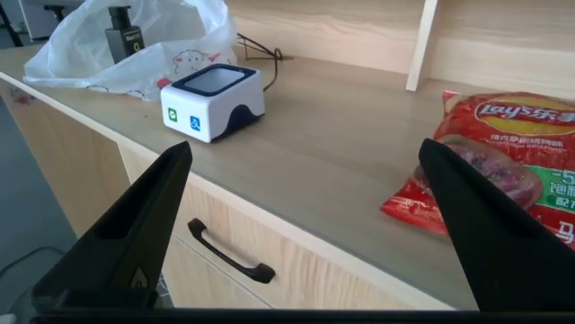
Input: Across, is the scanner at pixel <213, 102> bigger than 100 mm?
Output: Yes
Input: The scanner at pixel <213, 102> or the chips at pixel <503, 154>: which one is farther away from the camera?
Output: The scanner is more distant.
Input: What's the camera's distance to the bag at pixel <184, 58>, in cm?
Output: 49.8 cm, roughly.
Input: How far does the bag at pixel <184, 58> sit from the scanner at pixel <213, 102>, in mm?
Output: Around 202 mm.
